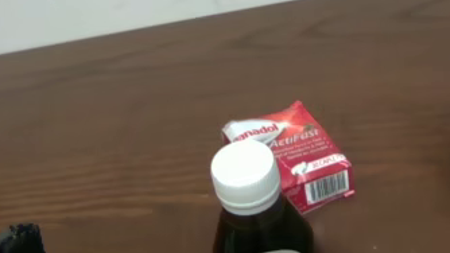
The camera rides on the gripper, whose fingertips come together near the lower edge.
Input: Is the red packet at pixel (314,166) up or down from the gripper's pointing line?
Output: The gripper should go down.
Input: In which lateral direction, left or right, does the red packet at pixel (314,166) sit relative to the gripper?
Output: Right, no doubt.
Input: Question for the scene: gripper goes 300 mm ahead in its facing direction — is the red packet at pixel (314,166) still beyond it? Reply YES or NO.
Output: NO
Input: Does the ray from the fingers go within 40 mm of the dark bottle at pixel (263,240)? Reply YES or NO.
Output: NO
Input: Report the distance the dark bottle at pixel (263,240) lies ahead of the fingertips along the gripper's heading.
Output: Estimated 83 mm.
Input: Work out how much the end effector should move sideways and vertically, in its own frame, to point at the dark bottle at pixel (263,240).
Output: It's 11 mm right and 83 mm down.
